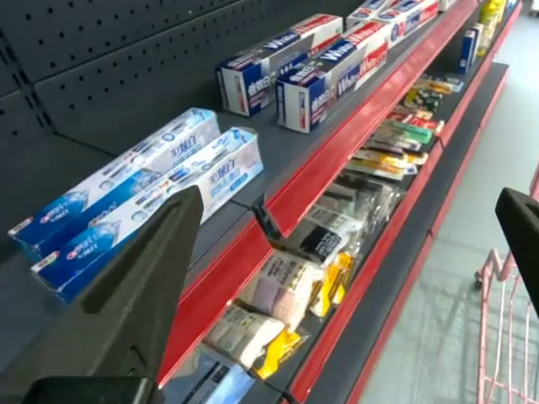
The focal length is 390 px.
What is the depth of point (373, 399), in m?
1.123
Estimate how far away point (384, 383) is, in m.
1.158
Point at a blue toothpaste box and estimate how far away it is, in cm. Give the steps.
Location: (135, 169)
Edge pixels: (22, 246), (215, 116)
Span in the image = sqrt((215 - 22)**2 + (246 - 116)**2) = 233 px
Physical span ~ 19.9 cm
Depth = focal length * physical span / span in the image = 390 * 19.9 / 233 = 33.3 cm
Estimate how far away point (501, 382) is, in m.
1.163
